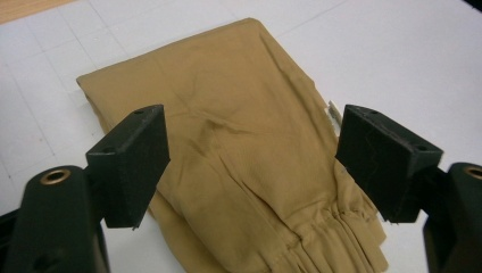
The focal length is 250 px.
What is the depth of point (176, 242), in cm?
15.6
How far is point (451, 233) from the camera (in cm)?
5.7
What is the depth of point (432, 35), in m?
0.29
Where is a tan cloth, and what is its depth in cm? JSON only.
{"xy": [262, 208], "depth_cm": 15.6}
